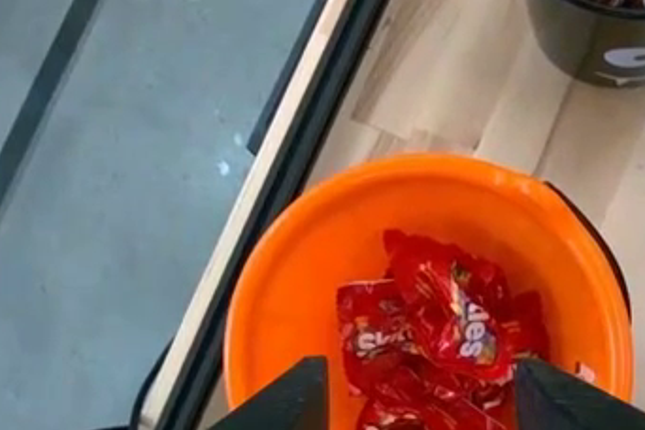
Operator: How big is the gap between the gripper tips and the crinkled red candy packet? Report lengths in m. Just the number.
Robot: 0.193
